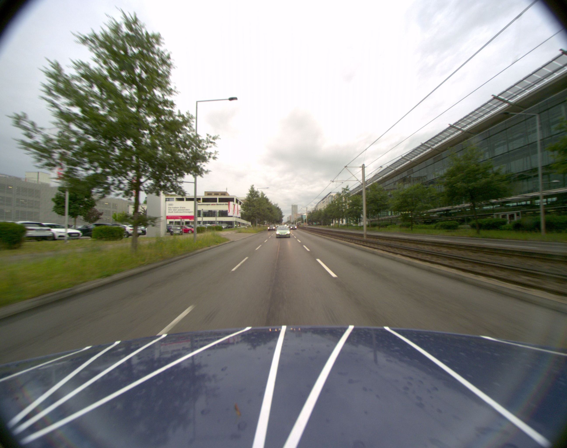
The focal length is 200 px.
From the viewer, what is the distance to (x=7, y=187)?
43.1 metres

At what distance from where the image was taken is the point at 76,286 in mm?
5329

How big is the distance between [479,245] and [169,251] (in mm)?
19270

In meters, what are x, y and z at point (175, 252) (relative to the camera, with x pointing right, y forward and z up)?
(-5.82, 10.64, -1.42)

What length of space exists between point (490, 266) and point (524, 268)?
0.82 metres

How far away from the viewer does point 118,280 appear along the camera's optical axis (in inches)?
239

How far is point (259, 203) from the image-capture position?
46.3 metres

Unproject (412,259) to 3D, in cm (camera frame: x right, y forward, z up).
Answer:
(555, 863, -144)

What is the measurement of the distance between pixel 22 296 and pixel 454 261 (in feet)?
43.6

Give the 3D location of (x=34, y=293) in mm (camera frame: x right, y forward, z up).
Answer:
(-5441, 4326, -1467)

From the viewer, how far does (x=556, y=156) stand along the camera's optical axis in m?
15.4

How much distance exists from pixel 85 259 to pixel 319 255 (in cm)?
949

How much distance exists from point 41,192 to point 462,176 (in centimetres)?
8443

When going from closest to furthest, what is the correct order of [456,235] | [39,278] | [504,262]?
[39,278] → [504,262] → [456,235]

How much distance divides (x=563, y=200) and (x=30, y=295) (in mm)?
68707

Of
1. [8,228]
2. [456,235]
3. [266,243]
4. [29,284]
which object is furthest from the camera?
[456,235]

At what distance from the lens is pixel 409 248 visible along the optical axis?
1260cm

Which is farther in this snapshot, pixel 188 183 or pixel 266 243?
pixel 266 243

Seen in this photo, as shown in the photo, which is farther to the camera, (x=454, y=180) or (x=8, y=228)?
(x=454, y=180)

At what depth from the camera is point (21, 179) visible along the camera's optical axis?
45.3m

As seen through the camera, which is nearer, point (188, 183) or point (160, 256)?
point (160, 256)

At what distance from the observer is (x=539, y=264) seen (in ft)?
23.0

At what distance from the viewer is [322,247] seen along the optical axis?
13968 mm
